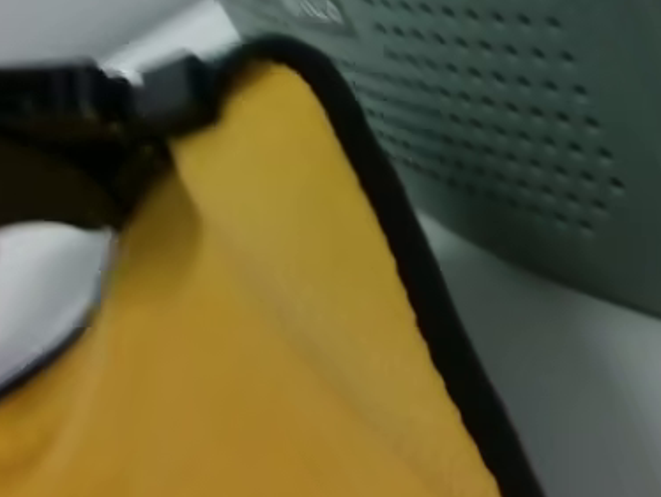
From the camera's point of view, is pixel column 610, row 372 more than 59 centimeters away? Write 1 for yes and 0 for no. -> 0
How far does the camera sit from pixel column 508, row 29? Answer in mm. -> 278 millimeters
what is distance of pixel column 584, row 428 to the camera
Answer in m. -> 0.317 meters
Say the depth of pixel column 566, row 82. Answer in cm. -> 27.6 centimeters
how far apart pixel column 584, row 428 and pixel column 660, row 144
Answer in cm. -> 9.4 centimeters
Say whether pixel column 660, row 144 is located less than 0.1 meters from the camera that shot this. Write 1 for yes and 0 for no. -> 0
